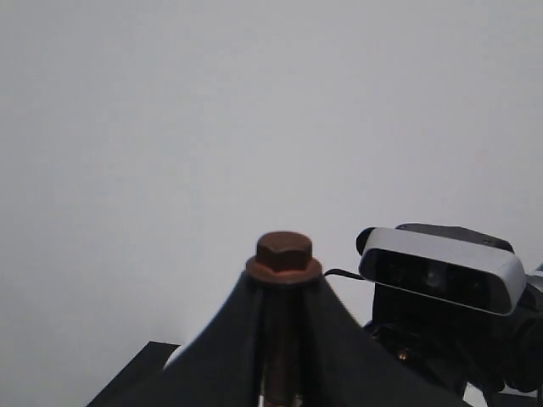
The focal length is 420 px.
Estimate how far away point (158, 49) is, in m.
0.653
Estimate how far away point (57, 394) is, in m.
0.912
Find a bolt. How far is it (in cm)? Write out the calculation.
Pixel: (282, 250)
Opposite edges: (256, 251), (311, 251)
Span in the image = 311 - 256 = 55 px
Physical span ~ 1.4 cm
Distance from the camera = focal length * physical span / span in the image = 420 * 1.4 / 55 = 10.7 cm
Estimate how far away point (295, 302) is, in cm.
10.3
